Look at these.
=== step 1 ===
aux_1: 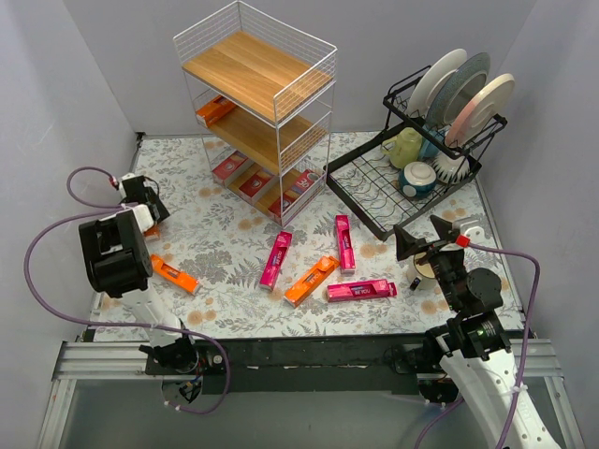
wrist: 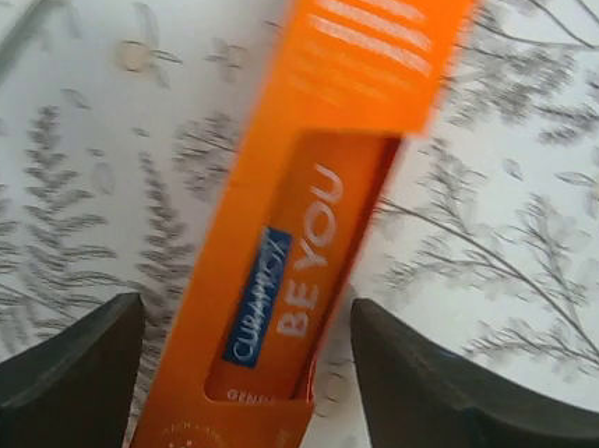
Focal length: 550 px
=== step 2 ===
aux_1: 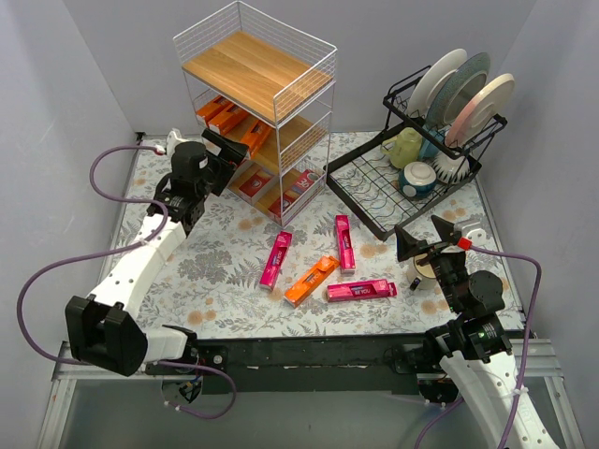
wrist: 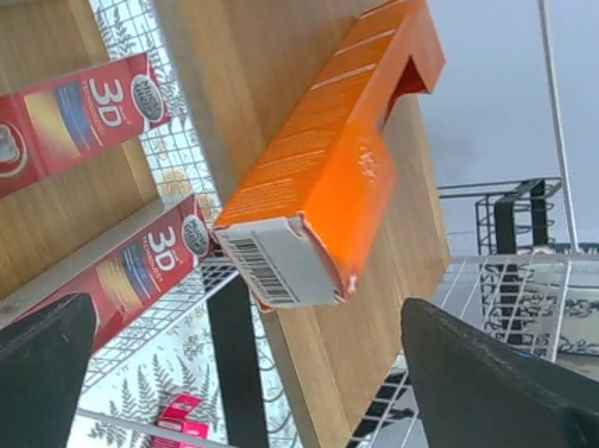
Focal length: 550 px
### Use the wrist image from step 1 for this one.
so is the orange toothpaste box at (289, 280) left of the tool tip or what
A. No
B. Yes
A

